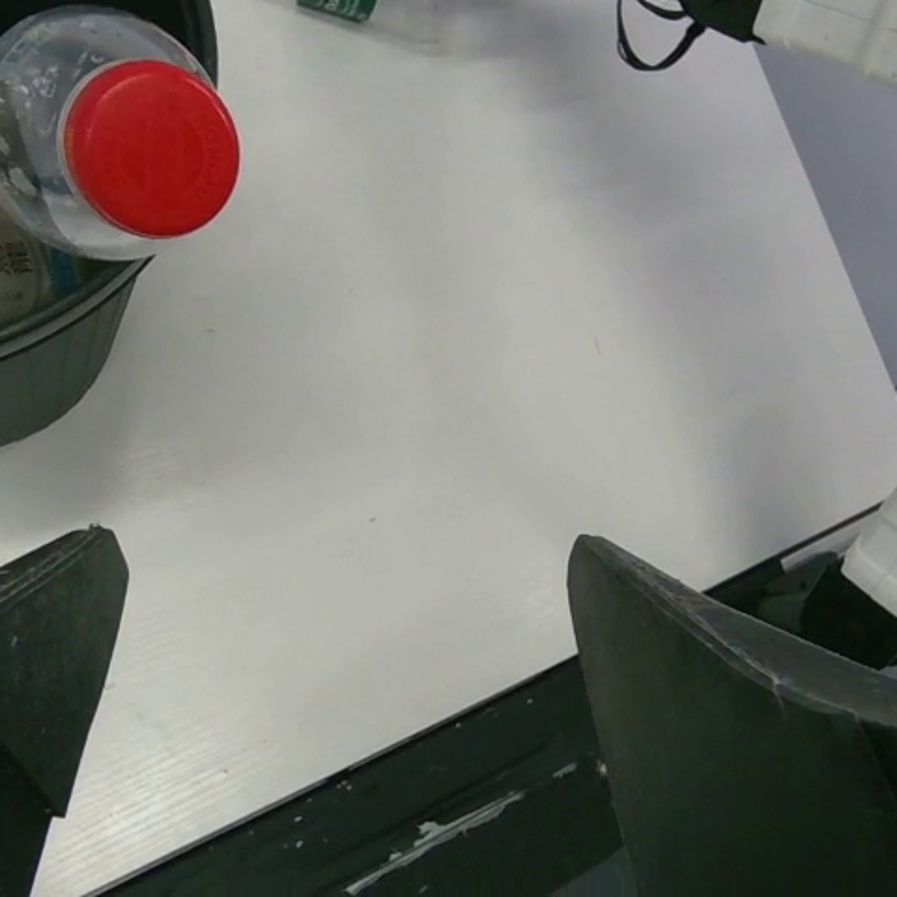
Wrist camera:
Determine whether the red-capped bottle @ 126,141 is positioned to the right of the gripper in the frame.
Answer:
no
From this vantage point, how far off is the red-capped bottle @ 126,141, in centimeters? Leave out the unit.
Answer:
14.2
